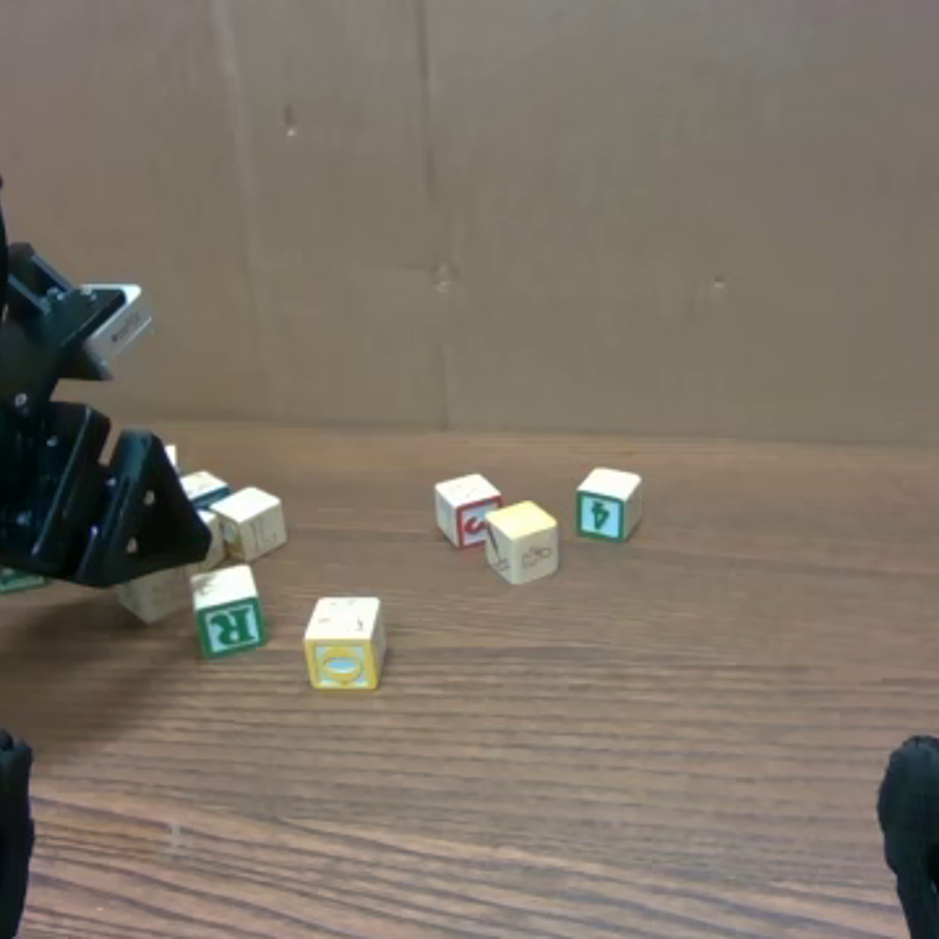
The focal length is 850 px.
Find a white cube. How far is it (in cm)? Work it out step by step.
Pixel: (251, 512)
Opposite edges: (241, 490), (262, 555)
Size in the image = √((262 − 241)² + (555 − 490)²) = 68 px
True size ≈ 4.0 cm
Distance = focal length × true size ÷ size in the image = 850 × 4.0 ÷ 68 = 50.0 cm
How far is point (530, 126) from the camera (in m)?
0.547
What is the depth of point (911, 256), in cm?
53.3
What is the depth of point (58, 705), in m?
0.384
